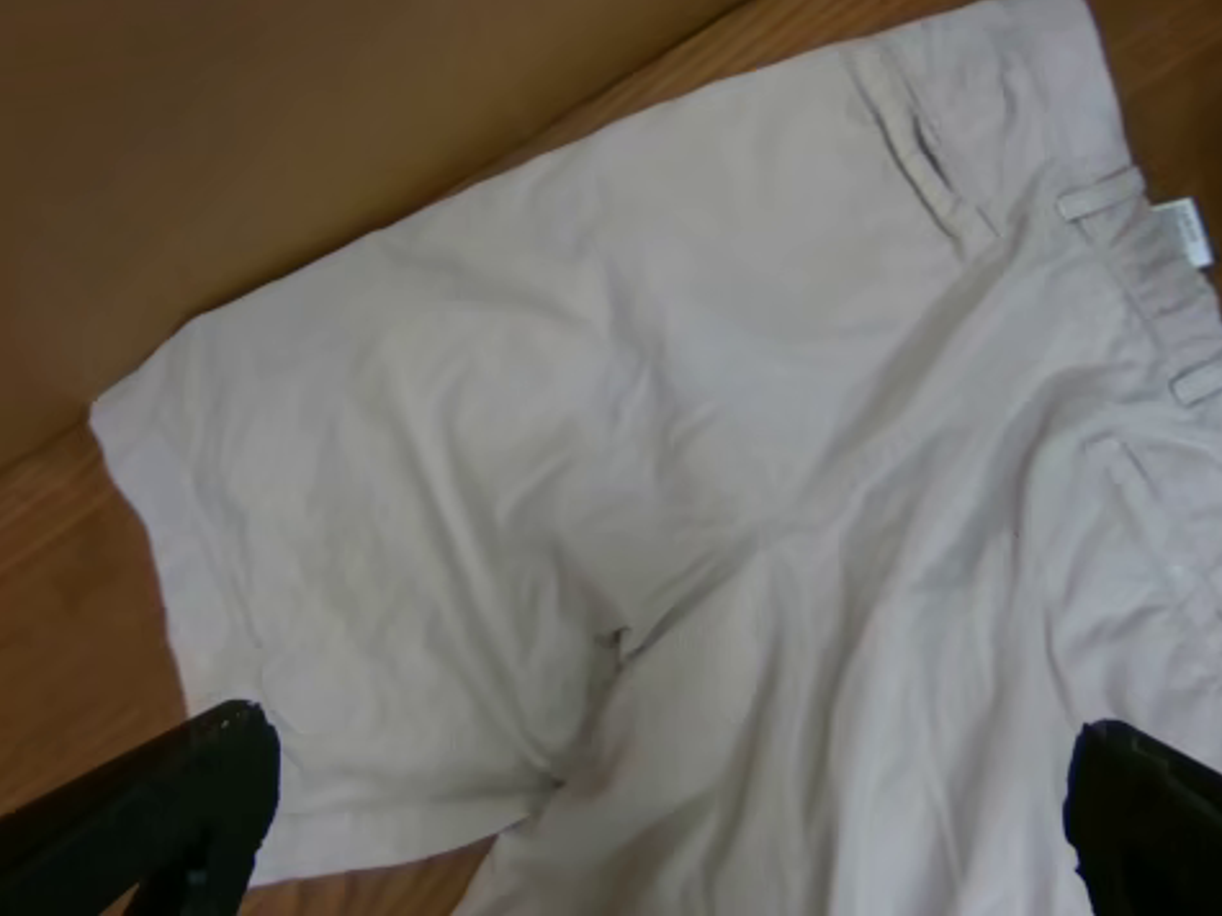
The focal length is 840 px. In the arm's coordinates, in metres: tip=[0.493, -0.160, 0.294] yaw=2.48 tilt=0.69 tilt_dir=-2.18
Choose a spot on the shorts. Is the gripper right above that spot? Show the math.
Shorts: pixel (752, 474)
Spot straight below the gripper: (699, 678)
Error right in the image ~ 0.025 m
Error up in the image ~ 0.096 m
Image right, in the arm's axes = (cos(yaw), sin(yaw)) = (cos(2.48), sin(2.48)) = (-0.789, 0.614)
Image up, in the arm's axes = (-sin(yaw), cos(yaw)) = (-0.614, -0.789)
Move = error right * image right + error up * image up = 0.025 * (-0.789, 0.614) + 0.096 * (-0.614, -0.789) = (-0.079, -0.060) m
Target = tip + move = (0.493, -0.160) + (-0.079, -0.060) = (0.414, -0.220) m
Length of the move = sqrt((-0.079)**2 + (-0.060)**2) = 0.099 m
Lined up (within 0.02 m)? 0.099 >= 0.02, so no
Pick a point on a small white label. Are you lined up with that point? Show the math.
Small white label: pixel (1179, 212)
Spot straight below the gripper: (699, 678)
Error right in the image ~ 0.245 m
Error up in the image ~ 0.234 m
Image right, in the arm's axes = (cos(yaw), sin(yaw)) = (cos(2.48), sin(2.48)) = (-0.789, 0.614)
Image up, in the arm's axes = (-sin(yaw), cos(yaw)) = (-0.614, -0.789)
Move = error right * image right + error up * image up = 0.245 * (-0.789, 0.614) + 0.234 * (-0.614, -0.789) = (-0.337, -0.034) m
Target = tip + move = (0.493, -0.160) + (-0.337, -0.034) = (0.156, -0.194) m
Length of the move = sqrt((-0.337)**2 + (-0.034)**2) = 0.339 m
Lined up (within 0.02 m)? 0.339 >= 0.02, so no
